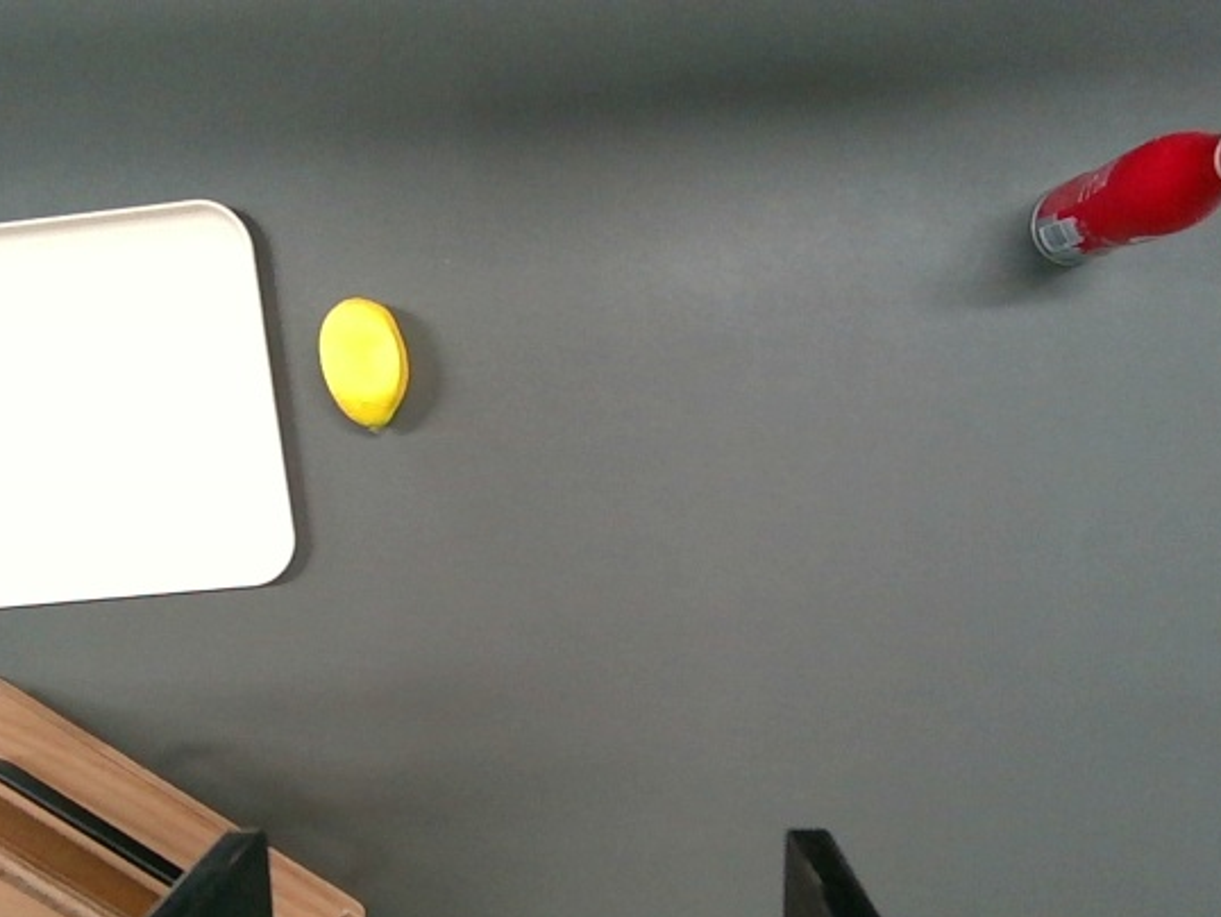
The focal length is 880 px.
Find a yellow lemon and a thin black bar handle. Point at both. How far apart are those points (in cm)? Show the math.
Yellow lemon: pixel (364, 350), depth ≈ 57.1 cm
Thin black bar handle: pixel (80, 818), depth ≈ 53.8 cm
Offset across the image ≈ 34.2 cm
Depth offset = 57.1 - 53.8 = 3.3 cm
Straight-line distance = sqrt(offset across the image^2 + depth offset^2) = sqrt(34.2^2 + 3.3^2) = 34.4 cm
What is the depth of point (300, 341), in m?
0.612
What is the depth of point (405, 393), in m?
0.616
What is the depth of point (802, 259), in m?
0.590
